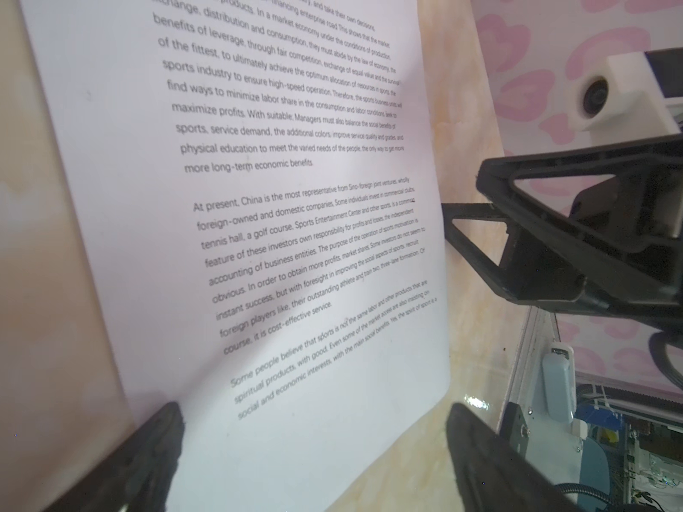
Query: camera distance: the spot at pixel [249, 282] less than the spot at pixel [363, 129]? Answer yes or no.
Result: yes
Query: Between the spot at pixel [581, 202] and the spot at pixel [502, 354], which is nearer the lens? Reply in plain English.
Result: The spot at pixel [581, 202] is closest.
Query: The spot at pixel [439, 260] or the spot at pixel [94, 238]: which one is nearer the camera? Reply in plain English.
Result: Should be the spot at pixel [94, 238].
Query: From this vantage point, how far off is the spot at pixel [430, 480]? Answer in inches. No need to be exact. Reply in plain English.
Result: I'd estimate 9 in.
